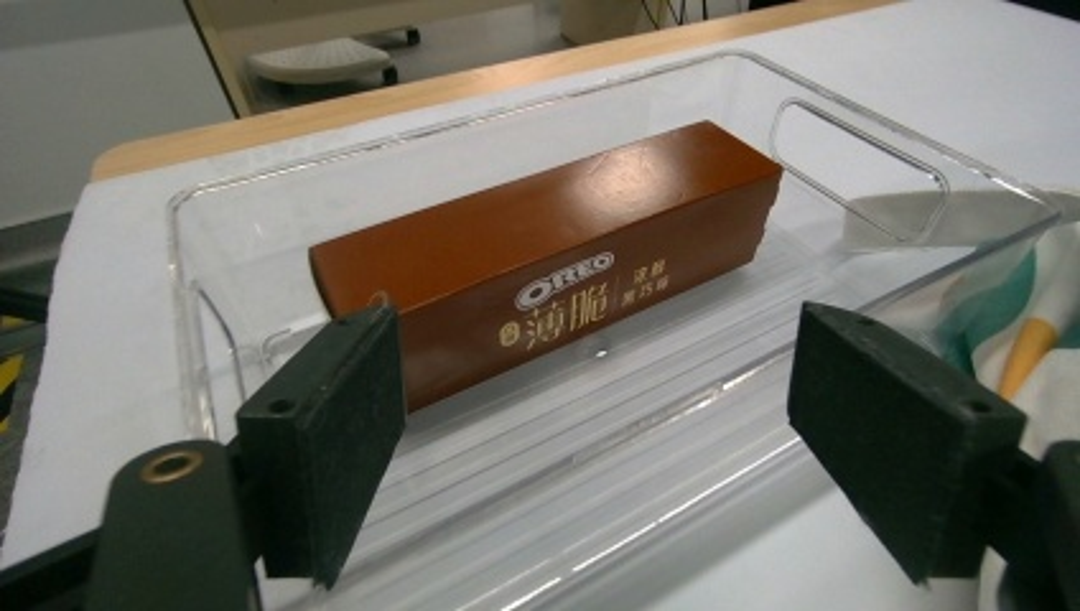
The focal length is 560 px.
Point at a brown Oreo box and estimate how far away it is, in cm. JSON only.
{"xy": [548, 268], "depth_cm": 19.5}
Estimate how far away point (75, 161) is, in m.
1.081
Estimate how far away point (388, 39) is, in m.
1.936
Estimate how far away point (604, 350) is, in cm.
23.6
